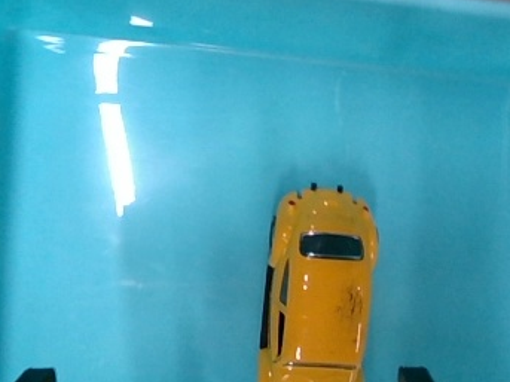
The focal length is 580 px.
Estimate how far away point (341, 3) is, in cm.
17.2
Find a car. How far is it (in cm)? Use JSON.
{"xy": [317, 306], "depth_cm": 21.5}
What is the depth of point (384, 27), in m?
0.193
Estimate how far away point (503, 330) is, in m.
0.264
